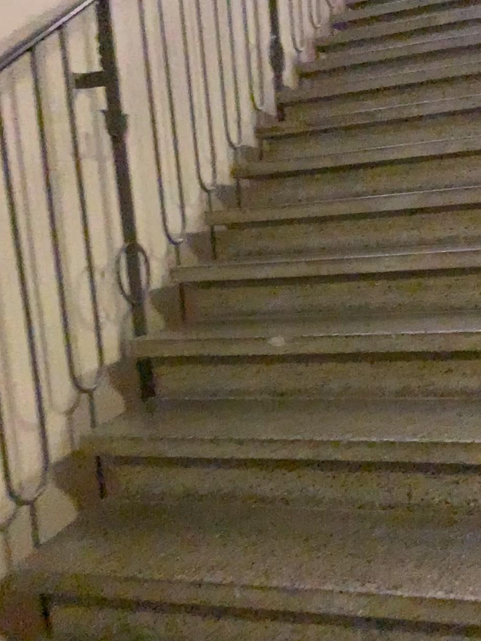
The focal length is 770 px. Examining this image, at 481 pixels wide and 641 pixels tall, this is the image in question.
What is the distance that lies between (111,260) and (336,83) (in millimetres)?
1667

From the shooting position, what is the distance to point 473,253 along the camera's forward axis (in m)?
2.06

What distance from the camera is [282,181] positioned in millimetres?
2829

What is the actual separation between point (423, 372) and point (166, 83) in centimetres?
136

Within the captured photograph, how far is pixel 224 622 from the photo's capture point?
1.43 metres

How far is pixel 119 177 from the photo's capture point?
2.30 meters

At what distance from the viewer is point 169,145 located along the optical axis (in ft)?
8.46

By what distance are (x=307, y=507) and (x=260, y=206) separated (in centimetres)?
132

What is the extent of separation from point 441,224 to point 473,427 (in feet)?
2.69

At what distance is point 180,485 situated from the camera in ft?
5.80

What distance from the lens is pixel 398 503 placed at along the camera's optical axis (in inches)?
62.3

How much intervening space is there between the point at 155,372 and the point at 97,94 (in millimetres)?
806

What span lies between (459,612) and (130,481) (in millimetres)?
827

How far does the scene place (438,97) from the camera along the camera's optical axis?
118 inches

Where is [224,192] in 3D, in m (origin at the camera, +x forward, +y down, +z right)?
(2.83, -0.47, -0.06)

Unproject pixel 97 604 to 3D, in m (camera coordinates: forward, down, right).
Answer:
(1.51, 0.56, -0.28)

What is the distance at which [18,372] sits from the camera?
1802 mm

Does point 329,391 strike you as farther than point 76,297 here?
No

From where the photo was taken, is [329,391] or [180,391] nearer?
[329,391]

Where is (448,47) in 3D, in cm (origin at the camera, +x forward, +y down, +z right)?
(340, -121, 92)
